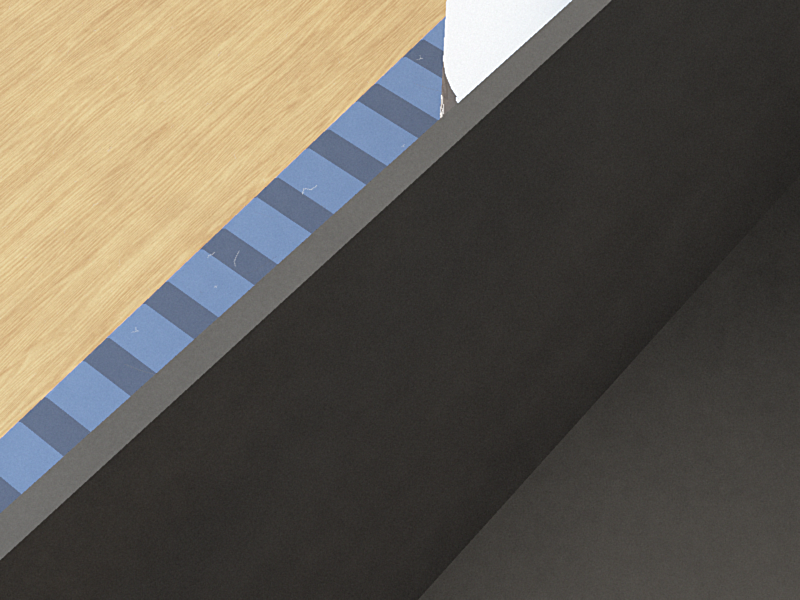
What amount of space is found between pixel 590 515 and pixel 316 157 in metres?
0.172

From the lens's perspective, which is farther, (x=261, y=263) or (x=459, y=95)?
(x=261, y=263)

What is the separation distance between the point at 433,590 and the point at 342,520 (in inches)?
4.71

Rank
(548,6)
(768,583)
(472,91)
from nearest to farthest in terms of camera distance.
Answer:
(472,91) < (548,6) < (768,583)

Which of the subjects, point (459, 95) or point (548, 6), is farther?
point (459, 95)

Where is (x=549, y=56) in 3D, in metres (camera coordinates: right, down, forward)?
(0.026, -0.042, 0.229)

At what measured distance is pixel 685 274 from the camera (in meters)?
0.431

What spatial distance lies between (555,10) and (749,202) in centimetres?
14.8

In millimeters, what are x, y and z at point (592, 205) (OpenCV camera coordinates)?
(44, -21, 302)

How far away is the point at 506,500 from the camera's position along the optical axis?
0.418 meters

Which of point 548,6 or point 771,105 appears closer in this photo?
point 548,6

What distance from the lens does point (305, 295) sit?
207mm

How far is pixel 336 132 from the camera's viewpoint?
1.654 feet

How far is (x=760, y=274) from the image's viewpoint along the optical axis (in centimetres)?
46.5

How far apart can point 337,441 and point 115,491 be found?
0.232ft

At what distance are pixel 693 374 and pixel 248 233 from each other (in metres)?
0.164

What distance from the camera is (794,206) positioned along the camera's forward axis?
48.1cm

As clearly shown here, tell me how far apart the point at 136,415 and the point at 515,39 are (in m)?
0.176

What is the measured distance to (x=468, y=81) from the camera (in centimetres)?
35.3

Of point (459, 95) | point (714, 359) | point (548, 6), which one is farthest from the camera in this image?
point (714, 359)

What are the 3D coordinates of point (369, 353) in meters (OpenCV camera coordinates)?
(-0.006, 0.010, 0.245)

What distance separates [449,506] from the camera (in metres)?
0.364

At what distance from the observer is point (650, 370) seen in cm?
44.5
